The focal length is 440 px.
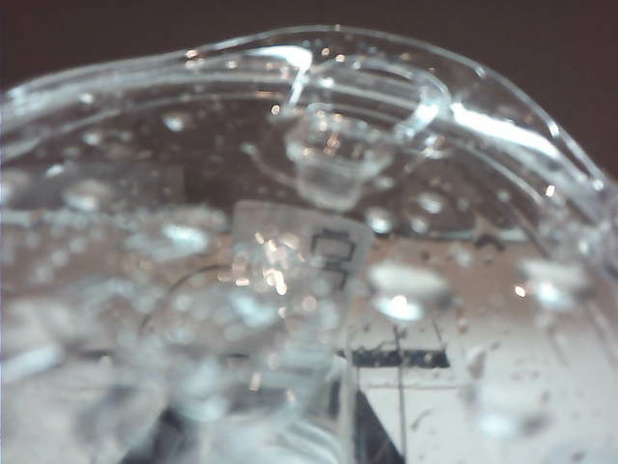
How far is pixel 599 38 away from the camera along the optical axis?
0.986 ft

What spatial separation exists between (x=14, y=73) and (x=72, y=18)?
5.9 cm

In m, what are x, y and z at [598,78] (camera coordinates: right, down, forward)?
(0.204, -0.112, 0.319)

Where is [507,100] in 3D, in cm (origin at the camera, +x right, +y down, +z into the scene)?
(20.5, -14.3, 47.5)

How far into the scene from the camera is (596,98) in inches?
12.93

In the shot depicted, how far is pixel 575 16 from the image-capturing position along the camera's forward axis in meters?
0.290

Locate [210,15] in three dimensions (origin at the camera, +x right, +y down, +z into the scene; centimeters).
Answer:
(-6.6, -13.6, 27.5)

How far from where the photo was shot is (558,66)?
31.1 centimetres

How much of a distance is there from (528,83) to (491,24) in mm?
56

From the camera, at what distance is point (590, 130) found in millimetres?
345

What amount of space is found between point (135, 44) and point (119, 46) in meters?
0.011

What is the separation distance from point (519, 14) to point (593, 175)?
289 mm

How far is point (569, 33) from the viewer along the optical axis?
0.975ft

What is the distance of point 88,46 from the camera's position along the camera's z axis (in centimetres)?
28.2

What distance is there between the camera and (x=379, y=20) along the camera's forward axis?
0.934 feet

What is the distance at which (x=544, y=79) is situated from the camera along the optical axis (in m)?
0.317
